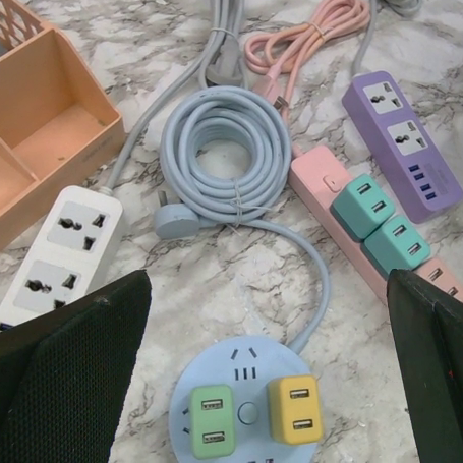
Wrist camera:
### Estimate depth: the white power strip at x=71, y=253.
Close to 31.7 cm.

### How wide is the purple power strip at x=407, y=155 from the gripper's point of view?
About 5.7 cm.

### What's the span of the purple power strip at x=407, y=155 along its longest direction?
I'd say 15.9 cm.

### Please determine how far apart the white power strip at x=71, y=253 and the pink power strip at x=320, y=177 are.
Around 21.0 cm.

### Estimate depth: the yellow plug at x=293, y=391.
Estimated at 27.6 cm.

